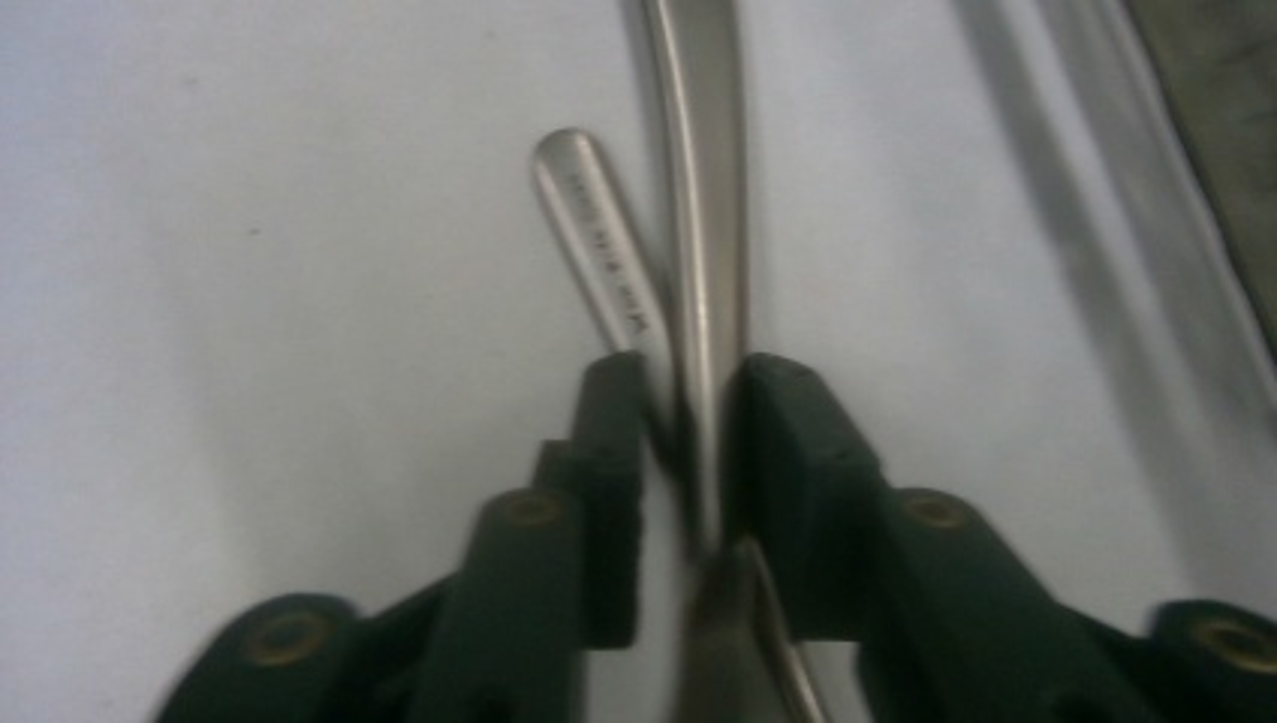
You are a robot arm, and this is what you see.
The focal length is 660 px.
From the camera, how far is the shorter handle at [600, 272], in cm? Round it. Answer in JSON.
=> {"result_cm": 11}
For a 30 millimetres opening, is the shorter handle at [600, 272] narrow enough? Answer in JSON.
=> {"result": true}
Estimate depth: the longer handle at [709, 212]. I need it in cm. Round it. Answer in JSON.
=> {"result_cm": 9}
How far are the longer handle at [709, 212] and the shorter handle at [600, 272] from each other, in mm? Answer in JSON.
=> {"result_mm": 25}
